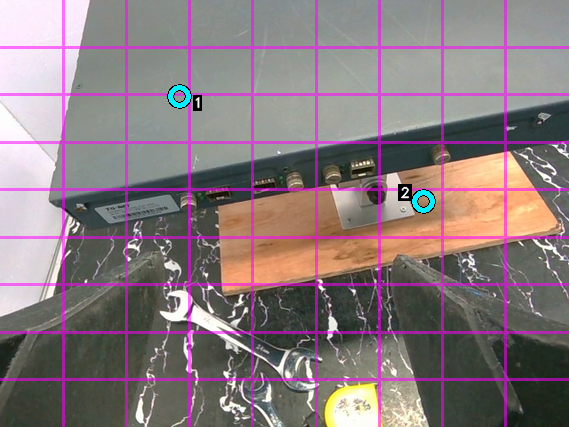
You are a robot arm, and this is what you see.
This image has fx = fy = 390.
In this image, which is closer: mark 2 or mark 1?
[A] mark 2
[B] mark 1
B
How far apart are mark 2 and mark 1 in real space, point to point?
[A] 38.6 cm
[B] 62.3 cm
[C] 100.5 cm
A
